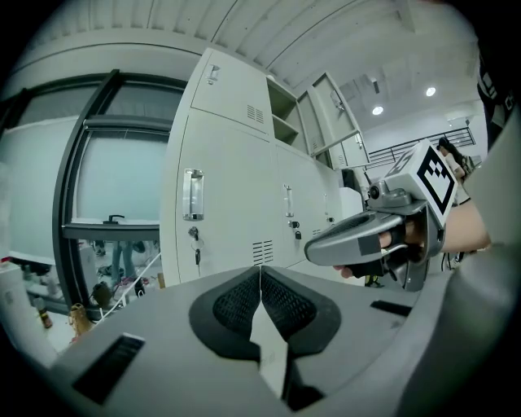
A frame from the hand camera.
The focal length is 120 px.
Before I do anything, I need to know how wide the door handle seen at (192, 193) is. (in m)

0.043

Estimate the distance from the camera to the door handle seen at (192, 193). (in m)

0.239

